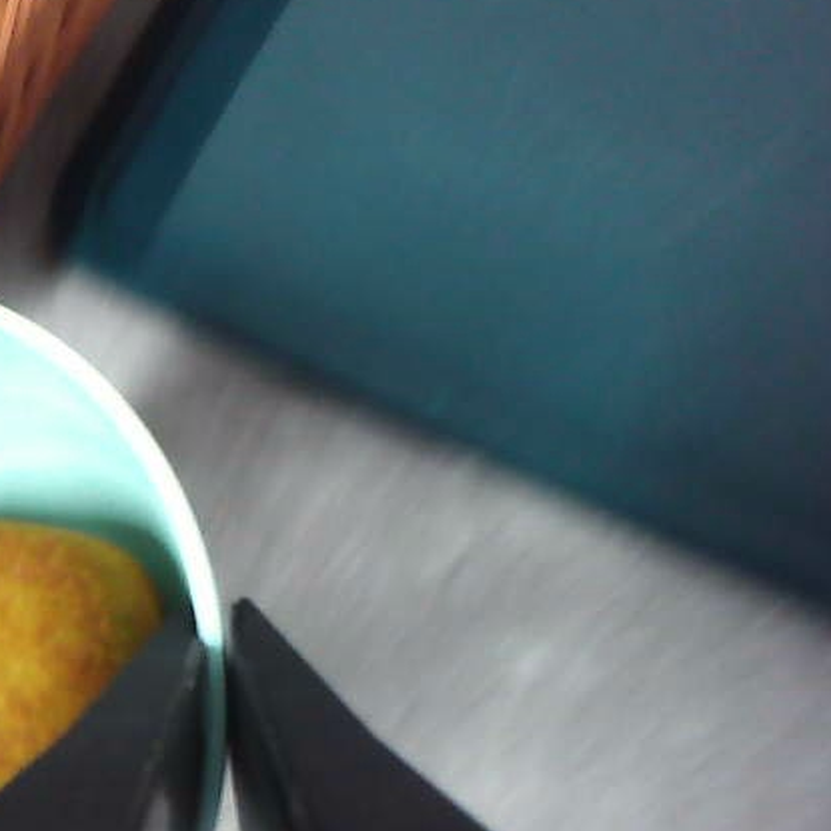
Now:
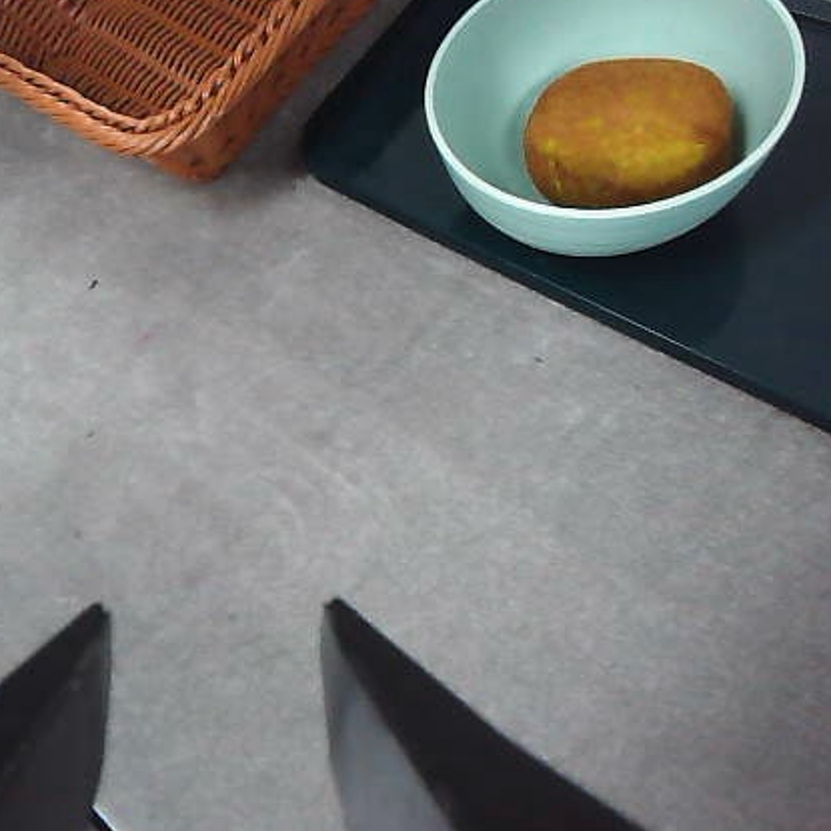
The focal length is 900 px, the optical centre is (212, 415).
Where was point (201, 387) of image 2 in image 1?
out of view
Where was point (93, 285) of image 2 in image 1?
out of view
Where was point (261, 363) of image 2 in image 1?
hidden
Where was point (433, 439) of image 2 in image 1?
hidden
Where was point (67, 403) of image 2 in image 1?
out of view
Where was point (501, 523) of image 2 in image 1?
out of view
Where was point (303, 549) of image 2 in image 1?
out of view
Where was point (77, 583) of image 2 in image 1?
out of view
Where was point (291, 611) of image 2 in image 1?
out of view
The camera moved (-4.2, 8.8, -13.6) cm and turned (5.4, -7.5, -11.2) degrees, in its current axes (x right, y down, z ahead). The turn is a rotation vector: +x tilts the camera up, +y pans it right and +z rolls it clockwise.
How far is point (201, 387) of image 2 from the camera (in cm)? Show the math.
In image 1: out of view, so can't triangulate
Estimated depth ≈ 37.2 cm
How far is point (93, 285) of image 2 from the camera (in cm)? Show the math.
In image 1: out of view, so can't triangulate
Estimated depth ≈ 41.4 cm
